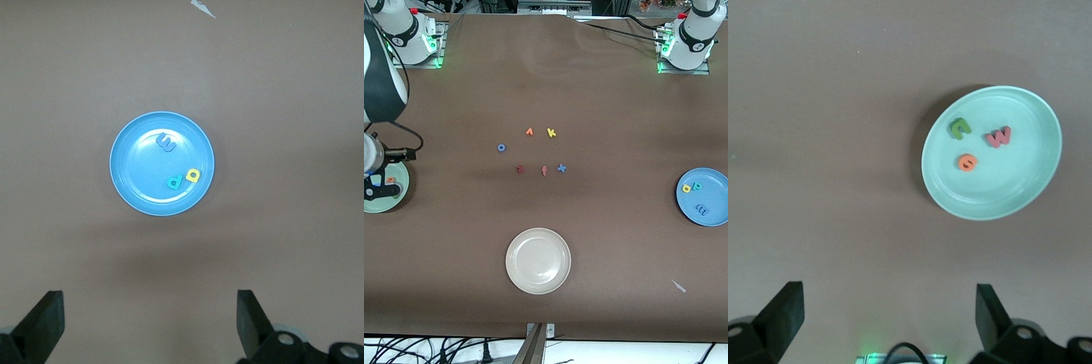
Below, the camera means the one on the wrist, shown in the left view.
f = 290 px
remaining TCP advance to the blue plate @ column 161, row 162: 42 centimetres
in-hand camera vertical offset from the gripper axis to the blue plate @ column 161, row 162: Up by 7 centimetres
